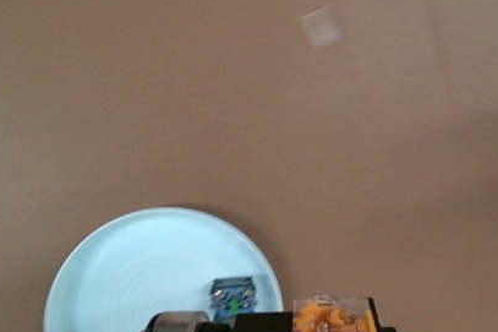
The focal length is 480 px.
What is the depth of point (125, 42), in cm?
38.0
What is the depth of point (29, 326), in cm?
38.1
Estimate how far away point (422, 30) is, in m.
0.408
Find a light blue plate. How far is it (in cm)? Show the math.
Pixel: (153, 261)
Edge pixels: (44, 324), (252, 243)
Span in pixels = sqrt((252 - 44)^2 + (324 - 243)^2) = 223 px
Real span: about 17.2 cm
Depth = focal length * real span / span in pixels = 480 * 17.2 / 223 = 37.0 cm
